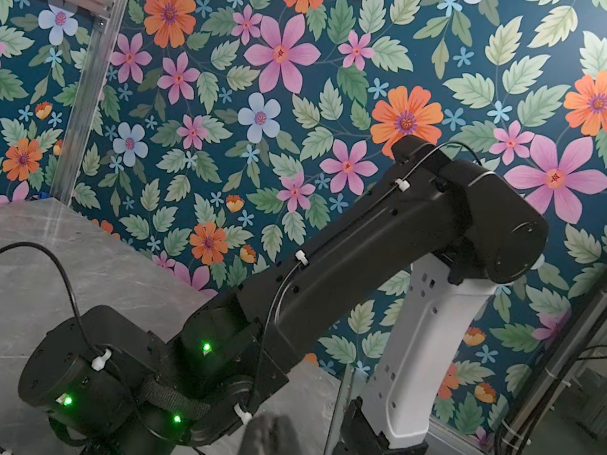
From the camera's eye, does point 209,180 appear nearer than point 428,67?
No

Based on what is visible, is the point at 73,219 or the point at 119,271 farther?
the point at 73,219

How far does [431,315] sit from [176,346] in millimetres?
225

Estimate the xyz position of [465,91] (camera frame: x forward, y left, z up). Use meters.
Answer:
(0.683, -0.264, 0.211)

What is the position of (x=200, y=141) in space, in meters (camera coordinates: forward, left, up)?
(0.815, 0.215, 0.167)

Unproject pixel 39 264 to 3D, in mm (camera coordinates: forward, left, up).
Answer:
(643, 437, -57)

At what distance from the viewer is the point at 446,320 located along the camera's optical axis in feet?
1.25

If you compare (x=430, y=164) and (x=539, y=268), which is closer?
(x=430, y=164)

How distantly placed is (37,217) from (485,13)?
865mm

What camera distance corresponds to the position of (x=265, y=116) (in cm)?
77.4

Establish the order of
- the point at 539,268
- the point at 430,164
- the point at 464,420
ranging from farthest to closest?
the point at 464,420, the point at 539,268, the point at 430,164

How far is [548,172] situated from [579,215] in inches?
3.12

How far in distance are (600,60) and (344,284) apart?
58.3 centimetres

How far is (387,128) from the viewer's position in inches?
28.56

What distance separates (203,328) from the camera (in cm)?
31.9

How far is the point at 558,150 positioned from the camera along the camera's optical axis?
2.198ft

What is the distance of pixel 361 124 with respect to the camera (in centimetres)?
73.5

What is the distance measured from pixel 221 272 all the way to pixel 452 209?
24.23 inches

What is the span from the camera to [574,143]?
663mm

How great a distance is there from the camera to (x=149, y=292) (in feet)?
2.35

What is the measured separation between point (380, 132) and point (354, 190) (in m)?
0.11

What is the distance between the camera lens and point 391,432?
41.9 cm

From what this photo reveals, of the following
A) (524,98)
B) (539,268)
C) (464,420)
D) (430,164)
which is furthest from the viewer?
(464,420)
